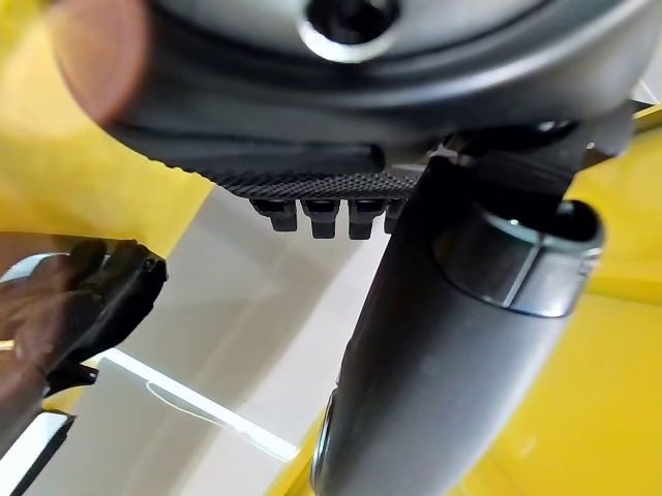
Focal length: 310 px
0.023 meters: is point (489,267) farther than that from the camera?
Yes.
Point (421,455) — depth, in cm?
The depth is 7.0 centimeters.
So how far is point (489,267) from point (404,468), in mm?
About 54 millimeters.
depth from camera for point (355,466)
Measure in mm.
I'd say 78 millimeters.
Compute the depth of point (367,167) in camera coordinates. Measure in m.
0.065 meters or so.
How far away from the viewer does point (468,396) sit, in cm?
6.1 centimeters from the camera.
